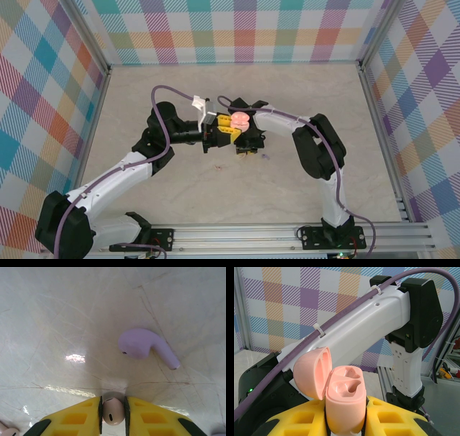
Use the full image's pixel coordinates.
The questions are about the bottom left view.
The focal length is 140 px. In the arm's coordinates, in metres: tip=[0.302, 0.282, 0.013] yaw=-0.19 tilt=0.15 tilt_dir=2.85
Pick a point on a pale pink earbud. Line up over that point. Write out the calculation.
Pale pink earbud: at (113, 410)
Going straight down, the gripper lands at: (113, 404)
Error right in the picture: about 0.001 m
Error up in the picture: about 0.002 m
Picture right, in the arm's axes = (cos(yaw), sin(yaw)) = (cos(-0.19), sin(-0.19)) = (0.982, -0.189)
Picture up, in the arm's axes = (-sin(yaw), cos(yaw)) = (0.189, 0.982)
Move = error right * picture right + error up * picture up = 0.001 * (0.982, -0.189) + 0.002 * (0.189, 0.982) = (0.001, 0.002) m
New position = tip + move = (0.302, 0.282) + (0.001, 0.002) = (0.303, 0.284) m
Distance to move = sqrt(0.001^2 + 0.002^2) = 0.002 m
Lined up before moving (within 0.02 m)? 0.002 < 0.02, so yes
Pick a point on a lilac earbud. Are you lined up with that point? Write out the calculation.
Lilac earbud: at (145, 346)
Going straight down, the gripper lands at: (113, 404)
Error right in the picture: about 0.015 m
Error up in the picture: about 0.047 m
Picture right, in the arm's axes = (cos(yaw), sin(yaw)) = (cos(-0.19), sin(-0.19)) = (0.982, -0.189)
Picture up, in the arm's axes = (-sin(yaw), cos(yaw)) = (0.189, 0.982)
Move = error right * picture right + error up * picture up = 0.015 * (0.982, -0.189) + 0.047 * (0.189, 0.982) = (0.024, 0.043) m
New position = tip + move = (0.302, 0.282) + (0.024, 0.043) = (0.326, 0.325) m
Distance to move = sqrt(0.024^2 + 0.043^2) = 0.049 m
Lined up (within 0.02 m)? 0.049 >= 0.02, so no
